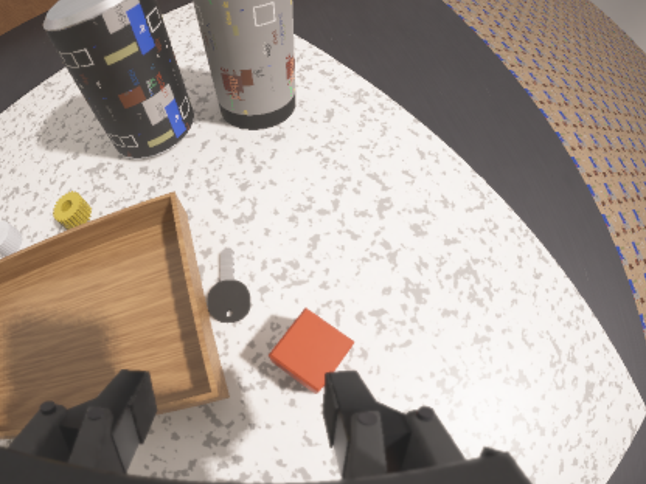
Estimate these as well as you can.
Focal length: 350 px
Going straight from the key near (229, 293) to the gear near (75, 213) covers 119 mm.
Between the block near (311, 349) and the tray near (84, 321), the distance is 135 mm.
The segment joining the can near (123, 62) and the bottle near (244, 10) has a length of 71 mm.
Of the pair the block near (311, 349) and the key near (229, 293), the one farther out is the key.
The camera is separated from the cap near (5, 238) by 171 mm.
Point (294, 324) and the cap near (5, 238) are 212 mm apart.
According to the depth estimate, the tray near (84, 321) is 165 mm from the camera.
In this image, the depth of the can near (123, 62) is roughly 151 mm.
